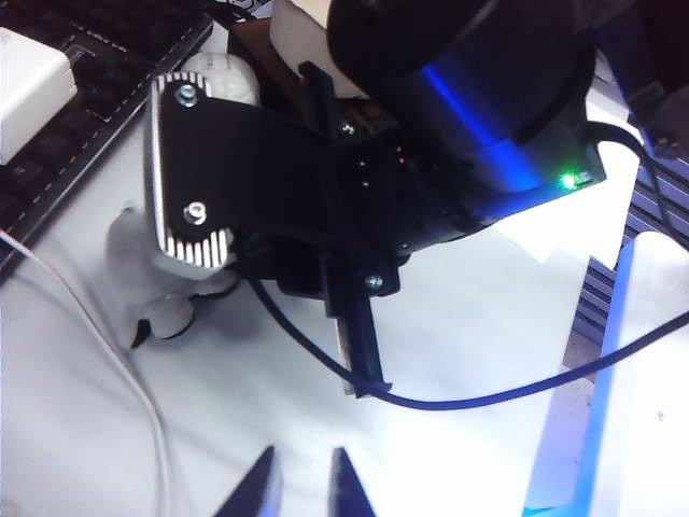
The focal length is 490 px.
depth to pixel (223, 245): 17.1 centimeters.
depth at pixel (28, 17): 32.9 centimeters.
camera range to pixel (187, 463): 26.2 centimeters.
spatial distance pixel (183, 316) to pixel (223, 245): 12.3 centimeters.
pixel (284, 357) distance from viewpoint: 30.6 centimeters.
